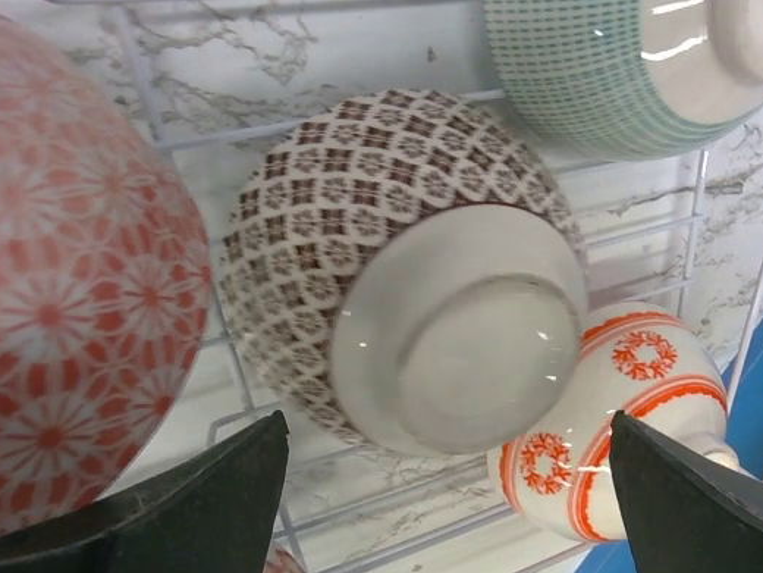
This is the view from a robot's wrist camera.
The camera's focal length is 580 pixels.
> Which half of the picture (right or left) would you mask so that the orange-and-white patterned bowl near (643, 366) stays visible?
left
> Suppose a camera move to centre the orange-and-white patterned bowl near (643, 366) is too large. Which side of centre will the orange-and-white patterned bowl near (643, 366) end up on, right or left?
left
